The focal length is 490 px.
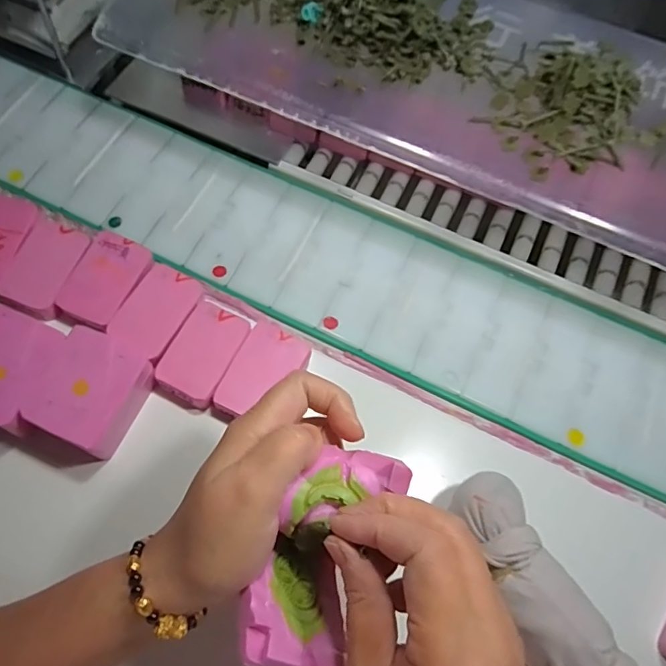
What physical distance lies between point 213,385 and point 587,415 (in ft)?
0.879

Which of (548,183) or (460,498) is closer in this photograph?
(460,498)

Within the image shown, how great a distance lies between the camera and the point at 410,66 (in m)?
0.353

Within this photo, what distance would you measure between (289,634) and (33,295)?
0.942 ft

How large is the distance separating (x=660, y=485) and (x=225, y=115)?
0.454 metres

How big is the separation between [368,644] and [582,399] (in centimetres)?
26.8

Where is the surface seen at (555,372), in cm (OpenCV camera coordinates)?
(15.9, 3.2, 38.9)

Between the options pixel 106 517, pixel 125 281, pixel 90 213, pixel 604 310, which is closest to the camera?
pixel 106 517

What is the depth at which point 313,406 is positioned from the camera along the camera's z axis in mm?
249

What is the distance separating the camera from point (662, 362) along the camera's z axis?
1.332 ft

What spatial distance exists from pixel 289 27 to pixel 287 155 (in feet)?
0.342

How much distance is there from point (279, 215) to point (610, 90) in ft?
0.747

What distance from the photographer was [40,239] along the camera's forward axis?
35.5cm

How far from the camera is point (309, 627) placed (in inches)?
8.35

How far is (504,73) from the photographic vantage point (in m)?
0.366

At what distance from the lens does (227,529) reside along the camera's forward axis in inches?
7.70

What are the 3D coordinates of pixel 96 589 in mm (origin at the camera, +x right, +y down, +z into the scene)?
(-112, 122, 206)

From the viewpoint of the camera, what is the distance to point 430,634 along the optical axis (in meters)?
0.166

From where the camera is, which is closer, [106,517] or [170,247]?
[106,517]

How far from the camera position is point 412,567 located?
0.178m

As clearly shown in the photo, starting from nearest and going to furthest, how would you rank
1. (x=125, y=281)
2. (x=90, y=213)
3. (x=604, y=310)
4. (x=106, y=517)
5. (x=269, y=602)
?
1. (x=269, y=602)
2. (x=106, y=517)
3. (x=125, y=281)
4. (x=90, y=213)
5. (x=604, y=310)

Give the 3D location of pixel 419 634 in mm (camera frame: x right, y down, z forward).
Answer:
(29, 106, 167)

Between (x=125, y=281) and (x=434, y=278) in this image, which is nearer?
(x=125, y=281)
